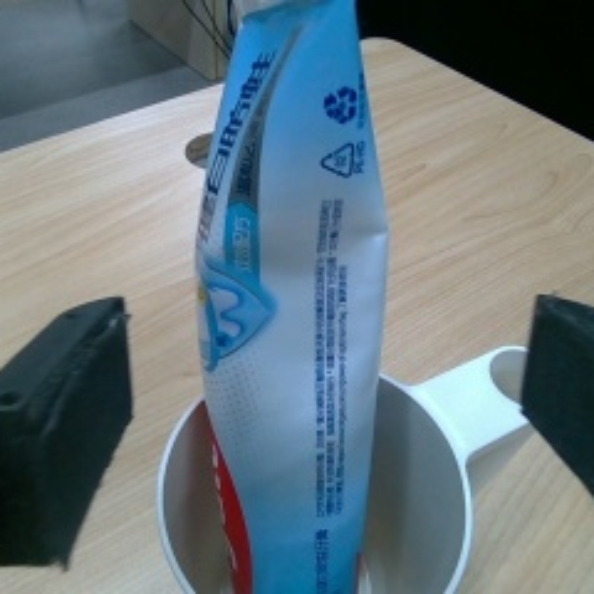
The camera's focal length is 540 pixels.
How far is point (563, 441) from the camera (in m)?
0.085
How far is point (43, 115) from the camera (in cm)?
157.6
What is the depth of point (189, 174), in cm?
37.4
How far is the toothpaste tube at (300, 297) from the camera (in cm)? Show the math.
Actual span ~ 3.6 cm
Edges: (199, 297), (384, 297)
Apparent span = 384 - 199 = 185 px
Distance from the camera = focal length * actual span / apparent span = 540 * 3.6 / 185 = 10.5 cm
